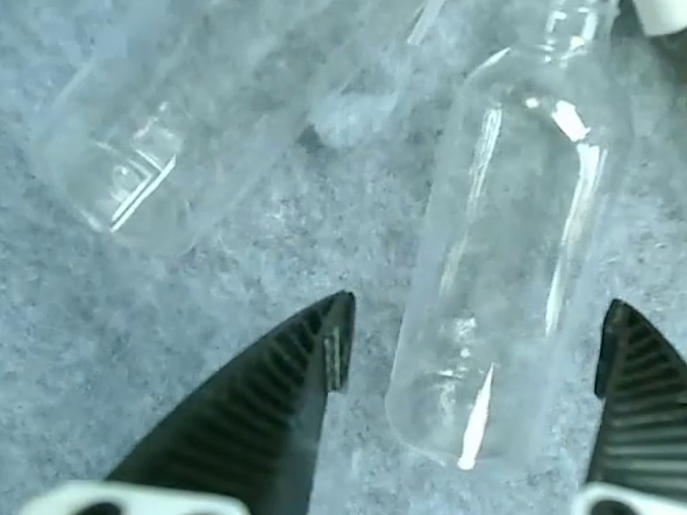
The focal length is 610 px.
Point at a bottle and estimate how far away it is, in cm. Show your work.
Position in the image: (533, 146)
Edge pixels: (429, 199), (588, 243)
Span in pixels = sqrt((588 - 429)**2 + (243 - 199)**2) = 165 px
Actual span ~ 4.6 cm
Depth = focal length * actual span / span in pixels = 610 * 4.6 / 165 = 17.0 cm
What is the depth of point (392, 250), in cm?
16.9
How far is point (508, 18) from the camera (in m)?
0.151
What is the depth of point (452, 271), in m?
0.172
